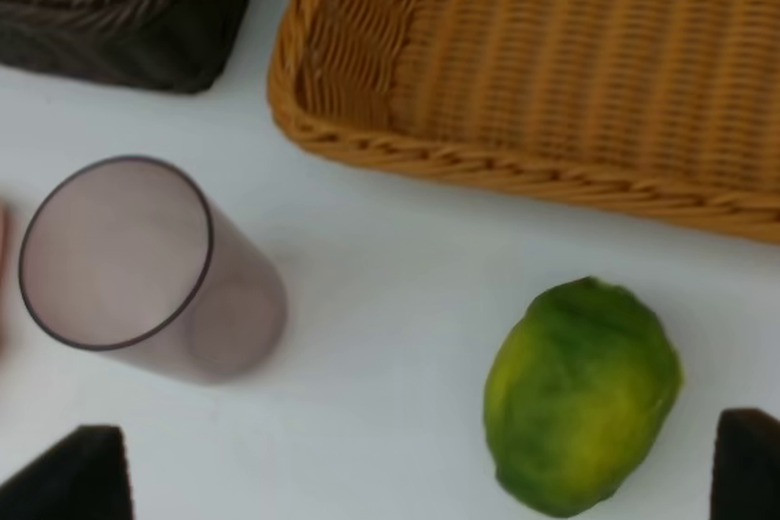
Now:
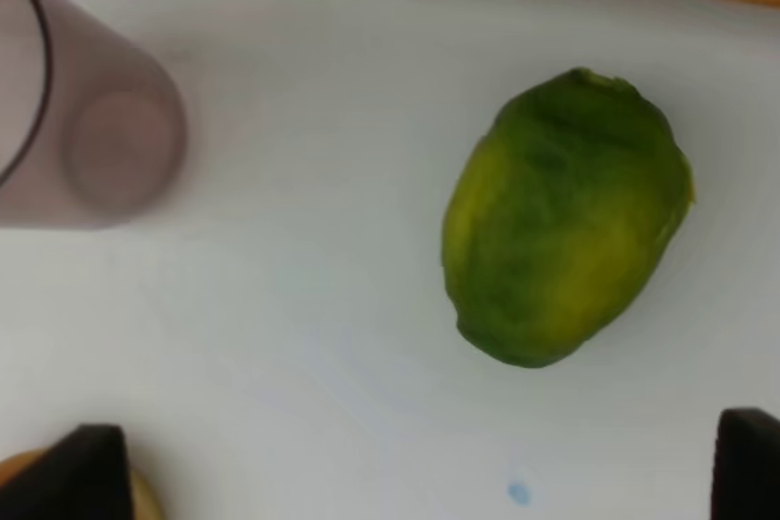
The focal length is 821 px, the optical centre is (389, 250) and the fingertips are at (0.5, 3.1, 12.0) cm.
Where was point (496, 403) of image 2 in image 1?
out of view
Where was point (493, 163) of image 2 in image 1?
[524, 341]
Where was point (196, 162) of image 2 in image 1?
[290, 338]
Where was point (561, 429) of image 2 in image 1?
out of view
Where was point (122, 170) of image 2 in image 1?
[238, 336]
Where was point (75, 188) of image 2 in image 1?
[192, 352]
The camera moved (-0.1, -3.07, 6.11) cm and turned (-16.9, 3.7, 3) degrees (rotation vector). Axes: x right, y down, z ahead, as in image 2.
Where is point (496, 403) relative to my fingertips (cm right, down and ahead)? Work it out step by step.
In image 1: out of view, so can't triangulate
Depth by eye ≈ 23.9 cm
Right of the camera = (x - centre x) · depth / focal length = (496 - 389) · 23.9 / 821 = 3.1 cm
Down from the camera = (y - centre y) · depth / focal length = (403 - 250) · 23.9 / 821 = 4.5 cm
Offset = (right, down, depth) - fingertips = (3.1, 4.5, 23.9) - (0.5, 3.1, 12.0) = (2.6, 1.4, 11.9) cm
Between the fingers? no
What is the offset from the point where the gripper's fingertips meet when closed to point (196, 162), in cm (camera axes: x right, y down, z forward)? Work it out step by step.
In image 1: (290, 338)
Lens distortion: small
Corrected for the turn = (290, 338) rotated by (16.9, -3.7, -3) degrees = (232, 100)
Shift in y = 100 - 162 = -62 px
Pixels from centre = 100 - 250 = -150 px
Depth = (focal length · move down - pixels from centre · move ahead) / shift = (821 · (-3.07) - (-150) · 6.11) / (-62) = (-2520.47 - (-916.5)) / (-62) = -1603.97 / (-62) = 25.9 cm
Right of the camera = (x - centre x) · depth / focal length = (196 - 389) · 25.9 / 821 = -6.1 cm
Down from the camera = (y - centre y) · depth / focal length = (162 - 250) · 25.9 / 821 = -2.8 cm
Offset = (right, down, depth) - fingertips = (-6.1, -2.8, 25.9) - (0.5, 3.1, 12.0) = (-6.6, -5.9, 13.9) cm
Between the fingers? no
